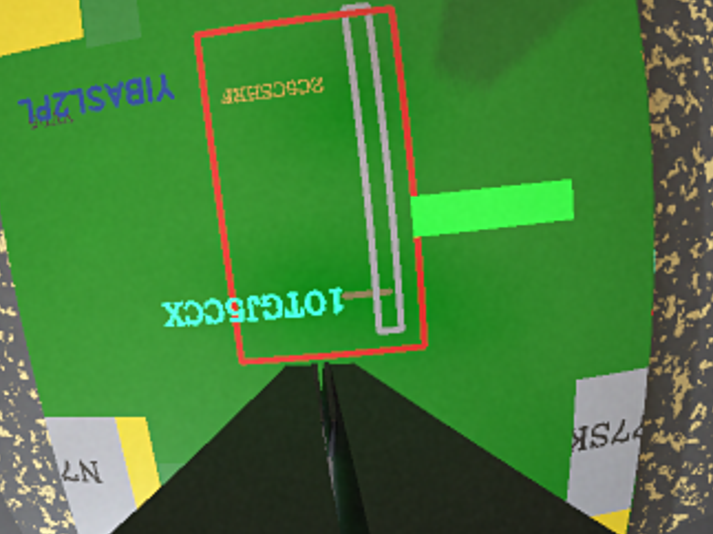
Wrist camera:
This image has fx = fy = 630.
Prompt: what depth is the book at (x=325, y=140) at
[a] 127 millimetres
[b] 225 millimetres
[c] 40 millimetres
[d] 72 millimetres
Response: [a] 127 millimetres

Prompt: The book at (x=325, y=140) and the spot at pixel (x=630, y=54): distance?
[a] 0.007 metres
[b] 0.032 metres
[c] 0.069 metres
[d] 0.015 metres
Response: [c] 0.069 metres

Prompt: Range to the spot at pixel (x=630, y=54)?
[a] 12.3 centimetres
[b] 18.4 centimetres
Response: [a] 12.3 centimetres

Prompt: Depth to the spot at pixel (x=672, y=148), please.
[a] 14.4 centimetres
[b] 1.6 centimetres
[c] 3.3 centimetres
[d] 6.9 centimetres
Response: [a] 14.4 centimetres

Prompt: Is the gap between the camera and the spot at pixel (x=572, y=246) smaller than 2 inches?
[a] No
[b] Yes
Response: [a] No

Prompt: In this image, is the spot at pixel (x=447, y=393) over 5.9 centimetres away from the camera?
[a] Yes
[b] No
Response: [a] Yes

